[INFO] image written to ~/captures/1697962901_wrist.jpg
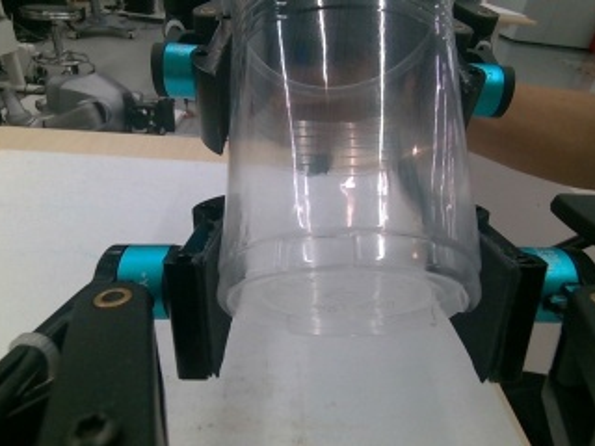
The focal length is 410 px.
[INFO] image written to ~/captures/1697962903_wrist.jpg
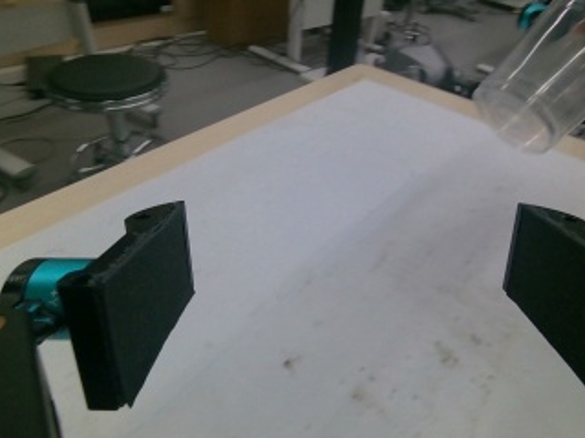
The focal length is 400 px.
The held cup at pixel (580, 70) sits 7.1in from the camera.
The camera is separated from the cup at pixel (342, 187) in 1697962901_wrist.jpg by 3.1in.
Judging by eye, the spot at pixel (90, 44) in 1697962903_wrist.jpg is 69.3in from the camera.
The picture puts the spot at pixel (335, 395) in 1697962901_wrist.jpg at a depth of 10.7in.
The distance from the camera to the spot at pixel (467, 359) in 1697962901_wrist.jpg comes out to 12.2in.
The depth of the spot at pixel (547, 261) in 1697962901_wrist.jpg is 3.4in.
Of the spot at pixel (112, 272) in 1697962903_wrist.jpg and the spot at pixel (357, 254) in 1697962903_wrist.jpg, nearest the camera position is the spot at pixel (112, 272) in 1697962903_wrist.jpg.
